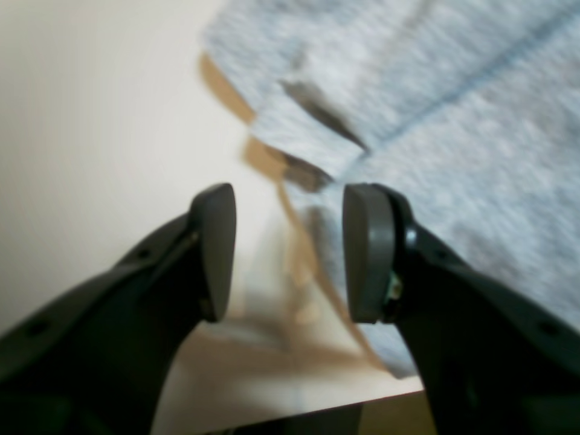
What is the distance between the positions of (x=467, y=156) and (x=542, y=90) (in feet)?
0.110

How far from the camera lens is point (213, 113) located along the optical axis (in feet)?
0.596

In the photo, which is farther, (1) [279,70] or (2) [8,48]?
(2) [8,48]

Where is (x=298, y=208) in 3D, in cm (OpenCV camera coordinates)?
(0.5, -0.5, 18.4)

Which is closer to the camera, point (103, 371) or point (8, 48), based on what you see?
point (103, 371)

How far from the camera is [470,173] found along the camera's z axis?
139mm

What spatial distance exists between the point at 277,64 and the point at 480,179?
0.347ft

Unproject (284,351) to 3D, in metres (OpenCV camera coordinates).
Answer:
(-0.004, 0.097, 0.235)

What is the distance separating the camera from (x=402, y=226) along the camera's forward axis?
0.086m

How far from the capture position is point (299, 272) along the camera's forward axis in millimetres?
202

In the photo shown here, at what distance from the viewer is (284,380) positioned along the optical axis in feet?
0.806

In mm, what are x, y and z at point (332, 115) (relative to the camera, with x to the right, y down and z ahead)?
(20, -47, 152)

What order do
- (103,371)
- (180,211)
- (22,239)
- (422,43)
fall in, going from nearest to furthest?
(103,371) < (422,43) < (180,211) < (22,239)

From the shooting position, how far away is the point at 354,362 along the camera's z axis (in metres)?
0.217

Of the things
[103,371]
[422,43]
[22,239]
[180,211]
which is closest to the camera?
[103,371]

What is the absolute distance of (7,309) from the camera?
380 mm

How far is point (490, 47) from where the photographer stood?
121mm

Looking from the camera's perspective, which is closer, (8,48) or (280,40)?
(280,40)

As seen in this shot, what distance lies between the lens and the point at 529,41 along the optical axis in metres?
0.116

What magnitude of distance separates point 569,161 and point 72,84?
0.895ft

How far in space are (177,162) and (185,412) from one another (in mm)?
253

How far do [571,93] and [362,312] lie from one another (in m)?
0.111

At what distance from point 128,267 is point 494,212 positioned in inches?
5.59
